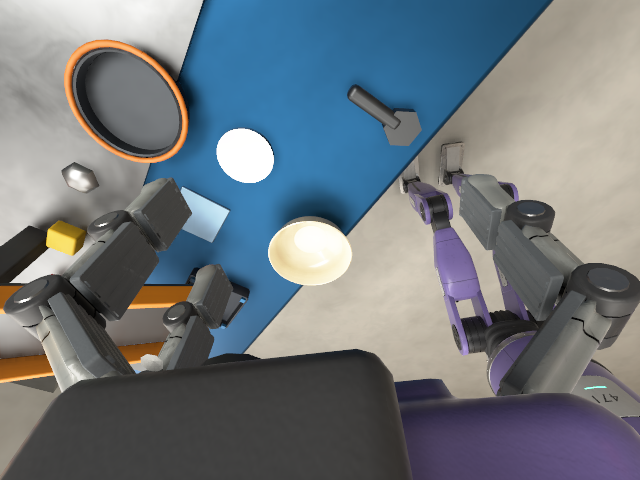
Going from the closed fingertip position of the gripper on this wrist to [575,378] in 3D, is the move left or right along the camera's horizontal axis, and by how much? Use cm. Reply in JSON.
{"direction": "right", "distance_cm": 5.5}

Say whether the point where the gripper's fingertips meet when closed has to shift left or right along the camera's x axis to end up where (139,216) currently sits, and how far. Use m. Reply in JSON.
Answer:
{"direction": "left", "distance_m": 0.073}

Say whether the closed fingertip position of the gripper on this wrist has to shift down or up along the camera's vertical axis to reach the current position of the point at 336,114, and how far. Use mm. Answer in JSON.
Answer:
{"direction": "up", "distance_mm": 175}

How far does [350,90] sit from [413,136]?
0.115 metres

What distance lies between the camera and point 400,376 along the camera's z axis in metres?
2.603

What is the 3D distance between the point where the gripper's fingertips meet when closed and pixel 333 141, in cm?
35.4

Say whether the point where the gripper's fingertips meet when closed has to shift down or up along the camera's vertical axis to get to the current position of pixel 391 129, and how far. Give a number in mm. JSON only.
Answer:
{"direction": "up", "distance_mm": 150}

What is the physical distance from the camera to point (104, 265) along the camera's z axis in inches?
3.80

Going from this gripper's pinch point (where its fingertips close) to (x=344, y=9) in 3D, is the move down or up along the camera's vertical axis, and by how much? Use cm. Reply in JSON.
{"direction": "up", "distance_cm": 27.4}

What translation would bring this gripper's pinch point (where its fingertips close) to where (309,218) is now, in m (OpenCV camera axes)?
(-0.021, -0.026, 0.363)

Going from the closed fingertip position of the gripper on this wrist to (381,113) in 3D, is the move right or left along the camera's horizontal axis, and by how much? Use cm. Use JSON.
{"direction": "right", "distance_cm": 8.3}

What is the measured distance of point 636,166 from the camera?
4.732ft

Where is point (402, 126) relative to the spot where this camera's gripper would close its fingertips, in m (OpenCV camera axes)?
(0.116, -0.154, 0.289)

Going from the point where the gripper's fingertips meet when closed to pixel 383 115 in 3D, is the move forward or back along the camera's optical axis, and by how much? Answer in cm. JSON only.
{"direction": "forward", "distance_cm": 27.8}

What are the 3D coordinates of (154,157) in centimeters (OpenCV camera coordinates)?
(-25.2, -12.6, 46.6)

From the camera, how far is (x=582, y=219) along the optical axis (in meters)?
1.625

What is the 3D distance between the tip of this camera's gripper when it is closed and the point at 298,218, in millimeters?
376

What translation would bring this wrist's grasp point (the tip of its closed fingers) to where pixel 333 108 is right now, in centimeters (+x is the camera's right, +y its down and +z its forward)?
(1.6, -18.2, 29.4)

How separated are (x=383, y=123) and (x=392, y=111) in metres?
0.020

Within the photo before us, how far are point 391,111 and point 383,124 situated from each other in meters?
0.021
